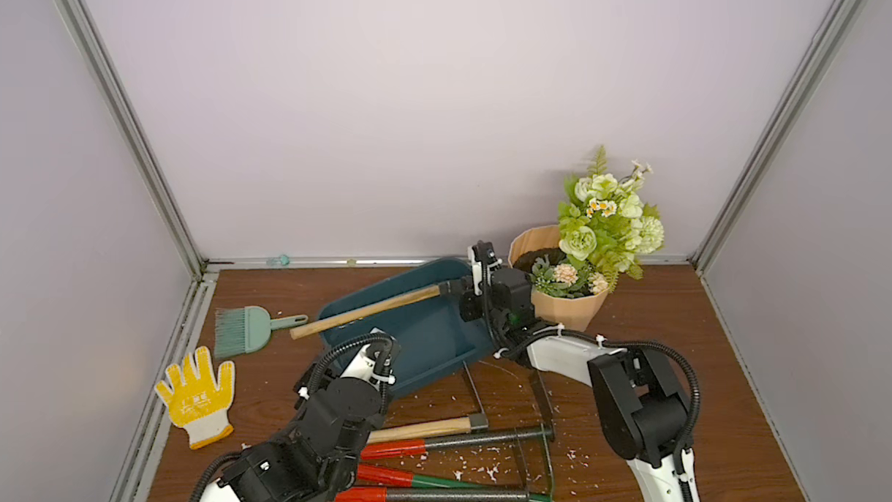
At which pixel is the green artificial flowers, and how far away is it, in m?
(607, 234), 0.897 m
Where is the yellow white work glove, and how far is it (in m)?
(199, 404), 1.004 m
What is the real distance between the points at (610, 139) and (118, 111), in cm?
91.2
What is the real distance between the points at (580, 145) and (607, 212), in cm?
21.4
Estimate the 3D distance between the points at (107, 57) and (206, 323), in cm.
51.9
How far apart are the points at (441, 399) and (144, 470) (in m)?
0.55
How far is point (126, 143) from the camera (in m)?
0.98
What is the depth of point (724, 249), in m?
1.20
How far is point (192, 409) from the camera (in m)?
0.99
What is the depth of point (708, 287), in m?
1.25
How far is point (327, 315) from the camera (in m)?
1.04
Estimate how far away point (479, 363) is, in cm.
104.4
